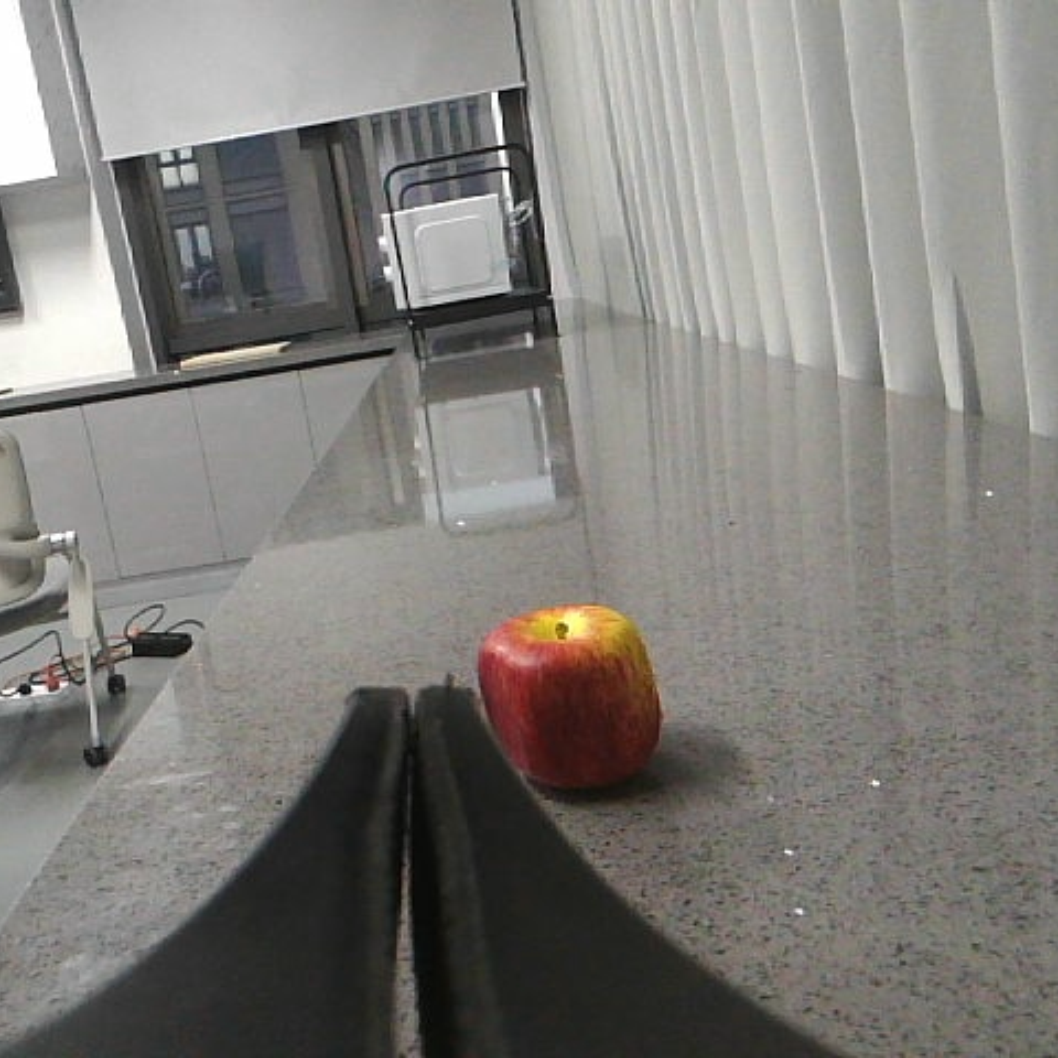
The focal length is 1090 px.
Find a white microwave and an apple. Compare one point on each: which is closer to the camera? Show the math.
White microwave: at (448, 247), depth ≈ 269.5 cm
Apple: at (569, 695), depth ≈ 40.8 cm
Depths: 40.8 < 269.5
Closer to the camera: apple
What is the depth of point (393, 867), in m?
0.089
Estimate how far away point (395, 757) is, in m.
0.106
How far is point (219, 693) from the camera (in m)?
0.612
